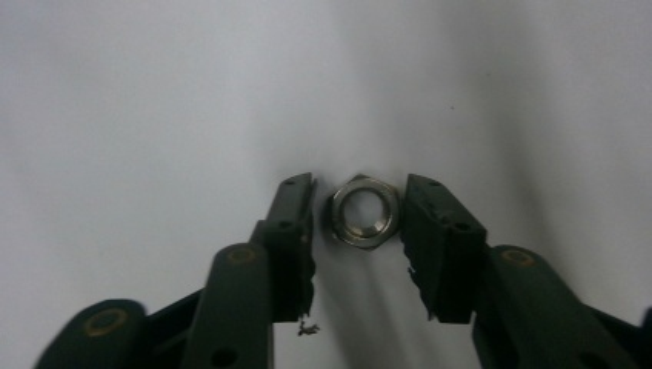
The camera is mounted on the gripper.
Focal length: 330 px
the steel hex nut @ (x=365, y=212) camera depth (centimeters) ... 11
depth difference (the white table @ (x=154, y=100) farther than the spot at (x=211, y=340)) (centimeters) ... 6
the spot at (x=242, y=43) z distance from camera (centimeters) ... 11
